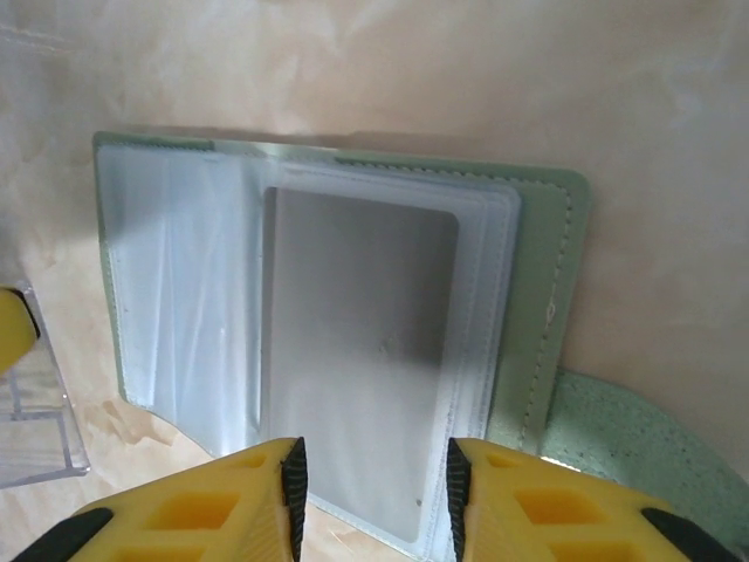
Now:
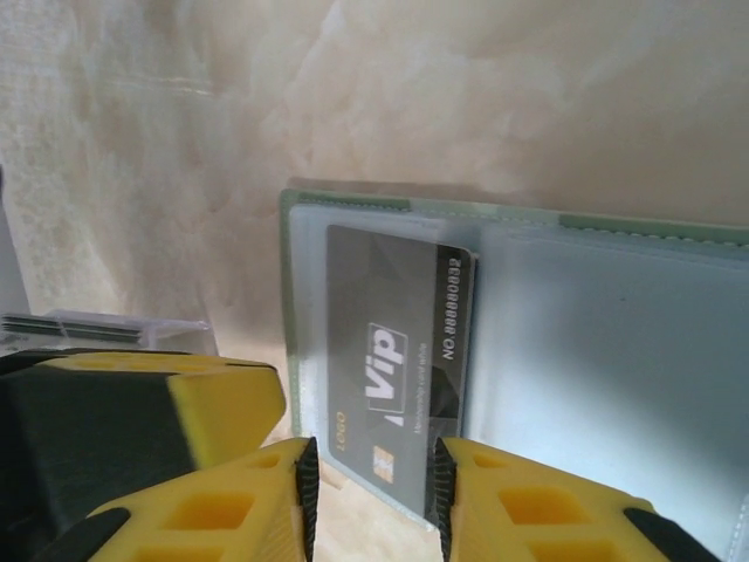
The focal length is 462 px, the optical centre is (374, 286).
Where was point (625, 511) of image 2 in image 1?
on the gripper
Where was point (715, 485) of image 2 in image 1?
[450, 382]
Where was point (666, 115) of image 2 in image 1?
[411, 61]
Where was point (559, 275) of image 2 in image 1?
[334, 208]
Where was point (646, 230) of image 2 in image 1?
[401, 164]
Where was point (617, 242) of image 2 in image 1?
[378, 176]
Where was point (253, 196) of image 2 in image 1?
[68, 143]
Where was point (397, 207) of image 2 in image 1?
[204, 151]
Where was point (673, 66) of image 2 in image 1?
[414, 17]
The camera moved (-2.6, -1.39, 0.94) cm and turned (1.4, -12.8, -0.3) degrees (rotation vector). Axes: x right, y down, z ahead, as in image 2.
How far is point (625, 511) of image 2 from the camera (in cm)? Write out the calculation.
Same point in image 1: it moves with the camera, so can't triangulate
Depth by eye ≈ 6.2 cm
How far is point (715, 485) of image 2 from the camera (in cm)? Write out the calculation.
Same point in image 1: (450, 382)
Lens distortion: small
With the camera's turn undone = (450, 382) rotated by (-1.4, 12.8, 0.3) degrees = (562, 401)
Shift in x = 562 - 715 = -153 px
Pixels from centre = 562 - 374 = 188 px
Depth = (focal length · move right - pixels from centre · move ahead) / shift = (462 · (-2.6) - 188 · 0.94) / (-153) = (-1201.2 - 176.72) / (-153) = -1377.92 / (-153) = 9.0 cm
